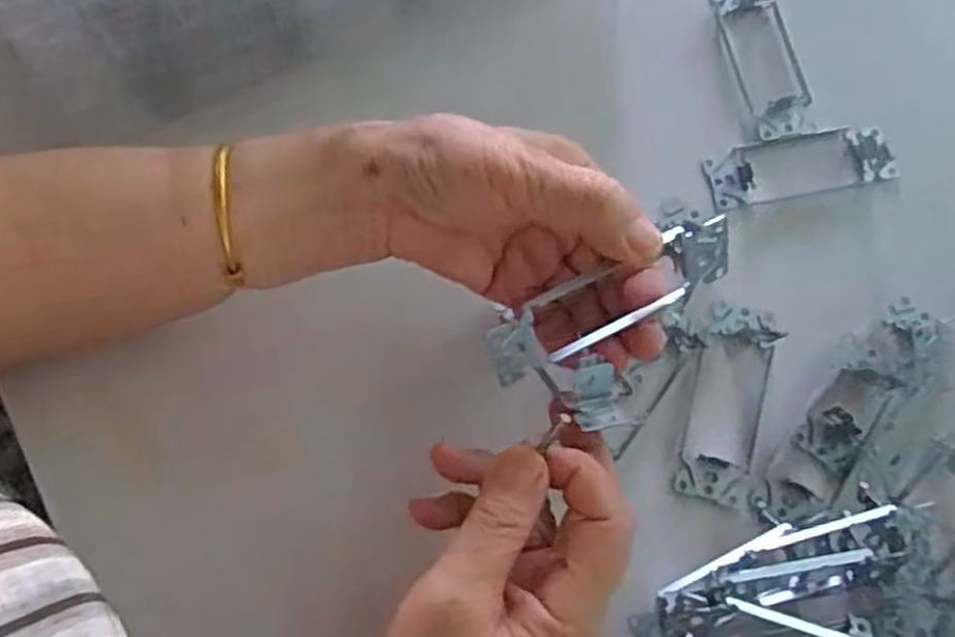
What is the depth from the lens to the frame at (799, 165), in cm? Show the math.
Opposite edges: (707, 183), (889, 148)
True size across the view ≈ 10.4 cm
Apparent size = √((889 − 707)² + (183 − 148)²) = 185 px
Focal length ≈ 760 px
Distance = focal length × true size / apparent size = 760 × 10.4 / 185 = 42.7 cm
